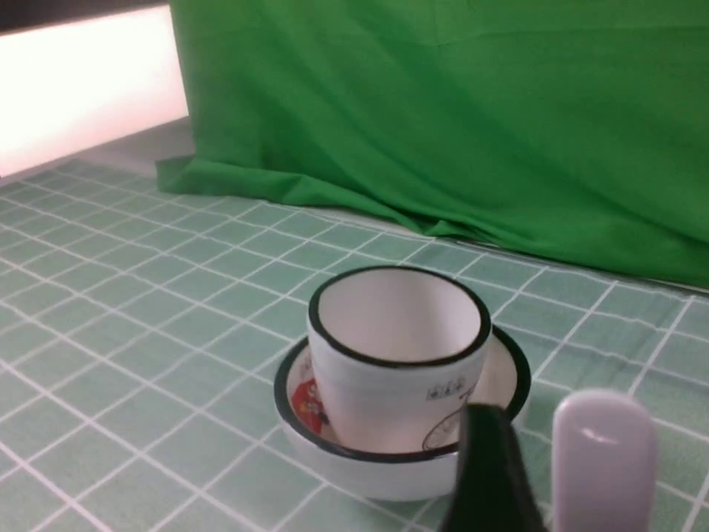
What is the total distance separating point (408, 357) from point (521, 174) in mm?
228

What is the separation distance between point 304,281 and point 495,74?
0.197 metres

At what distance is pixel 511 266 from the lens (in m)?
0.472

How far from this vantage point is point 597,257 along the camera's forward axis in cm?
45.7

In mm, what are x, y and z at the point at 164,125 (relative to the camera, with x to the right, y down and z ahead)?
(-259, -192, 930)

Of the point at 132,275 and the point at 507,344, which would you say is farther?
the point at 132,275

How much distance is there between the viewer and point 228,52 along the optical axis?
0.621m

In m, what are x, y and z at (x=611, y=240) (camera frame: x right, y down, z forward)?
(0.175, -0.017, 0.453)

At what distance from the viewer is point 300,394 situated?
0.299 metres

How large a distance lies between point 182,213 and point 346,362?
16.54 inches

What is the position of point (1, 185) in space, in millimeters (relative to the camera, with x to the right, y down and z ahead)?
(-397, -91, 772)

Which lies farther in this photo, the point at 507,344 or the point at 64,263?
the point at 64,263

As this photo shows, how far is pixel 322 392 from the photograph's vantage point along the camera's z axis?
0.284 metres

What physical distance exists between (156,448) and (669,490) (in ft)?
0.808

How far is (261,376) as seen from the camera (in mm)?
393

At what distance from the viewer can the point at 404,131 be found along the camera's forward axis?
532 millimetres

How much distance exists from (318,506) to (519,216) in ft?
0.913

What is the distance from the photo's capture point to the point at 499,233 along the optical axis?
0.495 metres

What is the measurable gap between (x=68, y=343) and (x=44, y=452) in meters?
0.109

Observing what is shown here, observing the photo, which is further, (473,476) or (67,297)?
(67,297)

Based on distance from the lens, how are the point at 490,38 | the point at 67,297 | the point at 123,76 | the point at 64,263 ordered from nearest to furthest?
the point at 490,38 < the point at 67,297 < the point at 64,263 < the point at 123,76

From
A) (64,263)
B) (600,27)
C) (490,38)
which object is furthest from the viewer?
(64,263)

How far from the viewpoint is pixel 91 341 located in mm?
449
